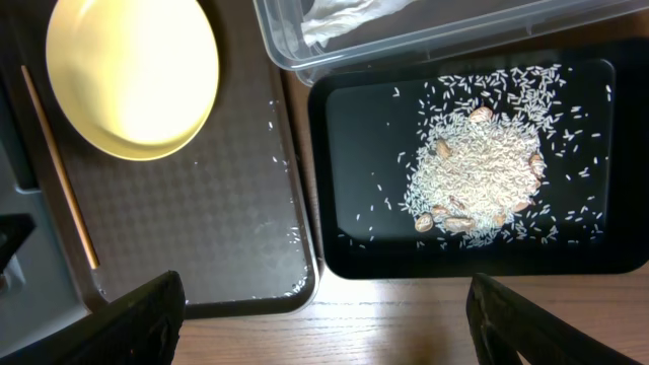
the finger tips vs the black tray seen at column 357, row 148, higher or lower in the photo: Lower.
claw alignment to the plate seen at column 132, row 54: 7.7 inches to the left; 2.0 inches up.
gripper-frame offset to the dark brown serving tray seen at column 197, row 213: 5.5 inches to the left; 4.4 inches down; 9.5 inches forward.
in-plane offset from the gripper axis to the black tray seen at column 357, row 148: 1.3 inches to the right; 1.3 inches down.
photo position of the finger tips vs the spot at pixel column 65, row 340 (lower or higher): Higher.
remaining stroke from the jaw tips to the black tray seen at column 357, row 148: 9.2 inches.
